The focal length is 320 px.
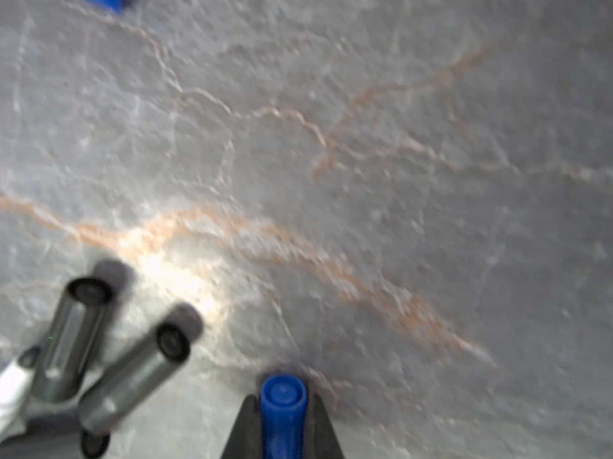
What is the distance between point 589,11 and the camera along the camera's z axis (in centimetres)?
7.2

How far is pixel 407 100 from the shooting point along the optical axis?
0.076m

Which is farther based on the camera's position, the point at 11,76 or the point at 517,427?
the point at 517,427

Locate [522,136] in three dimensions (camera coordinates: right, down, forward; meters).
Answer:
(0.049, -0.020, 0.078)

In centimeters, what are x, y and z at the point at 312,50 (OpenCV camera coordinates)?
(0.1, -3.9, 7.4)

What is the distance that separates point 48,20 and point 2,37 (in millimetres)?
13

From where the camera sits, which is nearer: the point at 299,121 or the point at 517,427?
the point at 299,121

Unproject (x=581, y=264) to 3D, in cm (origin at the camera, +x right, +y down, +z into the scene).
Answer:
(6.8, 0.8, 8.6)

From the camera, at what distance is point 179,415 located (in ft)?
0.326

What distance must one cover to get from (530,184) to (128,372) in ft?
0.371

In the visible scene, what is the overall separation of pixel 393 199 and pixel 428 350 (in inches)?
1.65

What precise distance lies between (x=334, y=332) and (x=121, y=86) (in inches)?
3.25

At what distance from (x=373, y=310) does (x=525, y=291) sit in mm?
38

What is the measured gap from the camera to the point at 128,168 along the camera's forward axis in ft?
0.263

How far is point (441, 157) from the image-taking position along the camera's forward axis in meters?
0.079

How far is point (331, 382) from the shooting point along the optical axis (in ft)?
0.312

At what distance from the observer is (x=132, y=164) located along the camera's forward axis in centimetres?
8.0

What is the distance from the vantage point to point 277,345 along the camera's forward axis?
0.303 feet

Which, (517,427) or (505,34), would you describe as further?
(517,427)

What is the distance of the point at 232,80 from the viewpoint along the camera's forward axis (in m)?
0.075

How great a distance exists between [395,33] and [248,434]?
9.2 cm
